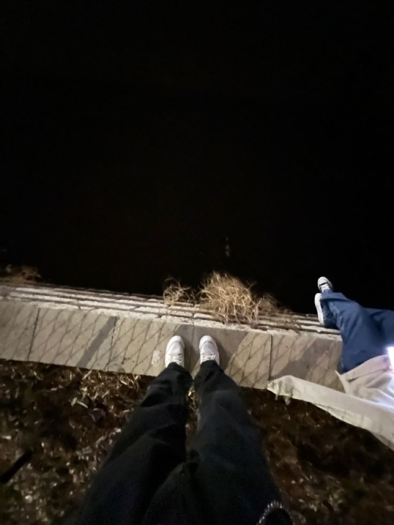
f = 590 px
- camera depth of the blue denim pant leg at (354, 331) (feet): 12.1
- the white sneaker at (324, 313) depth (from camera) (feet): 13.3
- the concrete slab at (144, 344) distance from lens (feet): 12.5
- the dead weeds on wall at (227, 299) depth (from camera) (feet): 13.2
